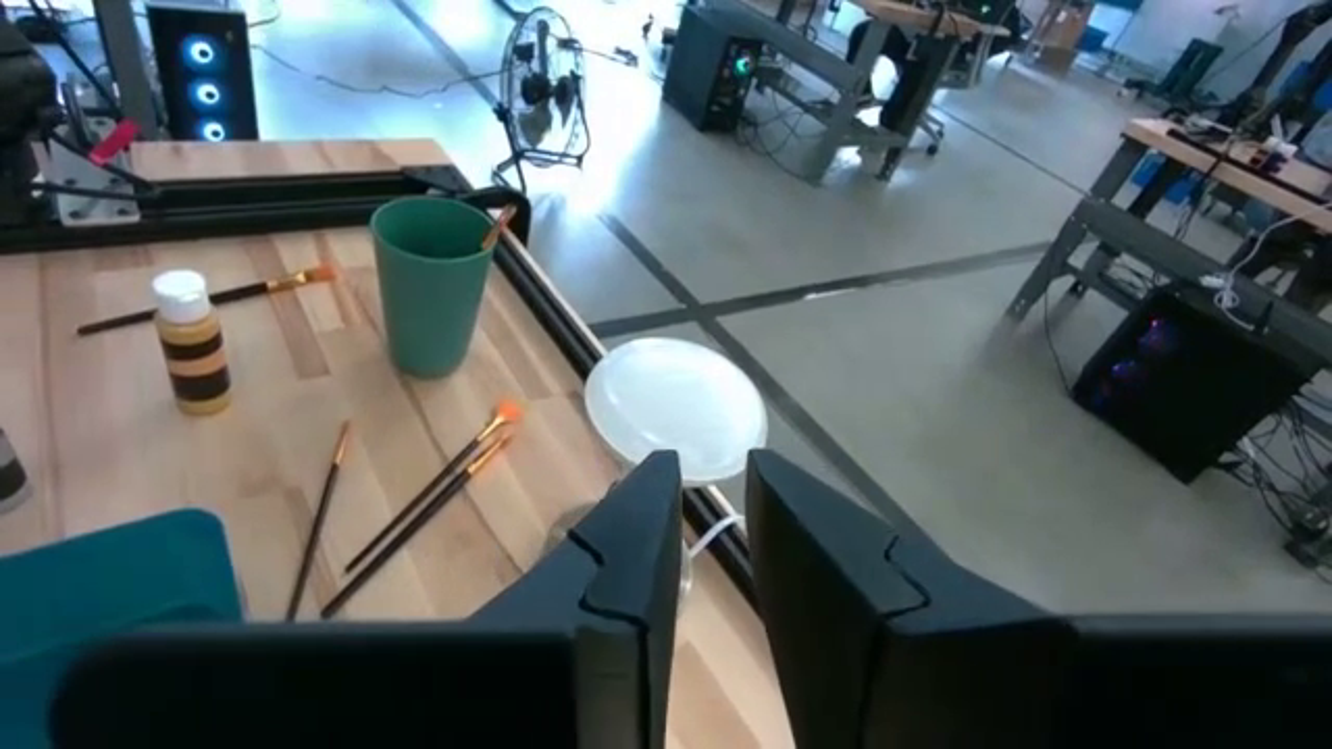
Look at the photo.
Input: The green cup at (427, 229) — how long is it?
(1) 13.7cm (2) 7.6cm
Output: 1
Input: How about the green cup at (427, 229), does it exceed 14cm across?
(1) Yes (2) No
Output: 2
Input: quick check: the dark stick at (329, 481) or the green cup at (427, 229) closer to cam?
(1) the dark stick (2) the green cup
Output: 1
